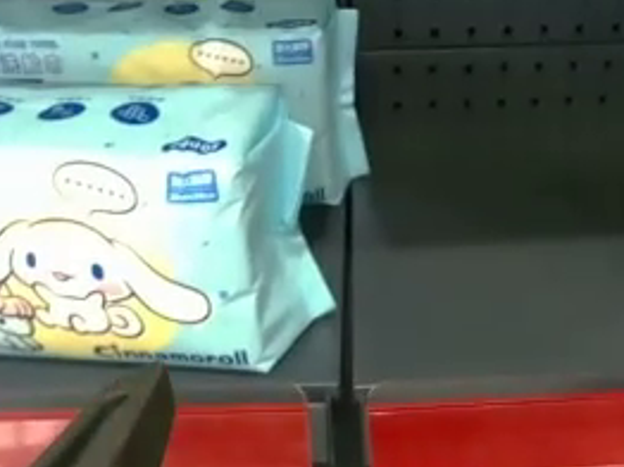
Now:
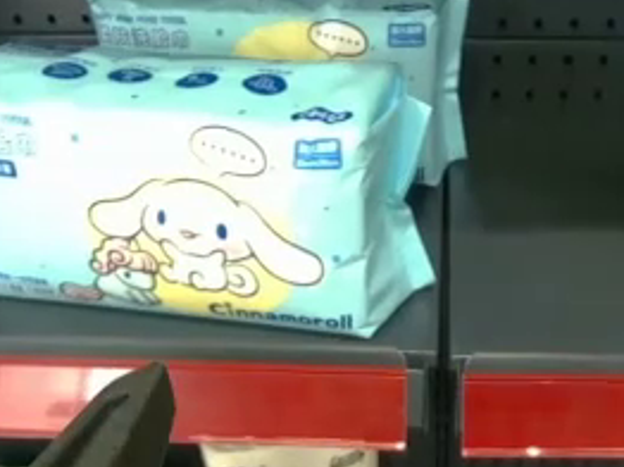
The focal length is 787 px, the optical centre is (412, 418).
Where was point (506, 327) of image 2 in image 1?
[410, 352]
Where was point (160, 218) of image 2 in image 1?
[30, 260]
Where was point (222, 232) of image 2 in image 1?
[98, 272]
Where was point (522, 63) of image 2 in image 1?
[422, 73]
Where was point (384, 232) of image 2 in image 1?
[276, 261]
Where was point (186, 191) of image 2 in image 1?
[55, 232]
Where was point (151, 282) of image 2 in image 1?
[28, 327]
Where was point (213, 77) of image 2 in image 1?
[79, 107]
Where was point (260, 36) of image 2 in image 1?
[139, 59]
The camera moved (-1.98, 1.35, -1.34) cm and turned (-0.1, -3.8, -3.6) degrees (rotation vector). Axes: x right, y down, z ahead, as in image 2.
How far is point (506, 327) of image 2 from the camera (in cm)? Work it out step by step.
Same point in image 1: (410, 352)
Lens distortion: small
With the camera's turn undone = (410, 352) rotated by (0.1, 3.8, 3.6) degrees = (466, 352)
Disparity in x = 466 − 506 = -40 px
Pixels from centre = 466 − 412 = 54 px
Depth = (focal length × move right − pixels from centre × move ahead) / disparity = (787 × (-1.98) − 54 × (-1.34)) / (-40) = (-1558.26 − (-72.36)) / (-40) = -1485.9 / (-40) = 37.1 cm
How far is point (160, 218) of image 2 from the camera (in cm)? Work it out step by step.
Same point in image 1: (30, 260)
Lens distortion: small
With the camera's turn undone = (30, 260) rotated by (0.1, 3.8, 3.6) degrees = (103, 242)
Disparity in x = 103 − 160 = -57 px
Pixels from centre = 103 − 412 = -309 px
Depth = (focal length × move right − pixels from centre × move ahead) / disparity = (787 × (-1.98) − (-309) × (-1.34)) / (-57) = (-1558.26 − 414.06) / (-57) = -1972.32 / (-57) = 34.6 cm
